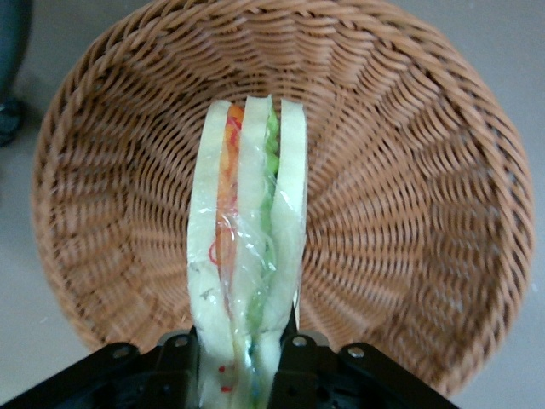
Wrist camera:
**Question:** I'd like to know the distance between the sandwich located at (248, 248) and the point at (200, 309). Tell me briefly.
**Answer:** Best guess: 30 millimeters.

**Question:** What's the distance between the point at (22, 227) and the point at (460, 234)? Answer in a sentence.
**Answer:** It's about 335 millimeters.

**Question:** I need the depth offset of the point at (460, 234) relative to the point at (356, 374), please. Tell me briefly.
**Answer:** Approximately 94 millimeters.

**Question:** Going by depth from the camera, is the point at (200, 309) the nearer one relative to the point at (169, 246)? Reply YES or NO.
**Answer:** YES

**Question:** Estimate the distance between the camera and the sandwich located at (248, 248). Tell me briefly.
**Answer:** Approximately 131 millimeters.

**Question:** Tell me how far into the scene the point at (467, 243) sits, measured from the camera. Tell me briefly.
**Answer:** About 191 millimeters.

**Question:** Distance, the point at (356, 374) to the point at (404, 67)? Tell me briefly.
**Answer:** approx 139 millimeters

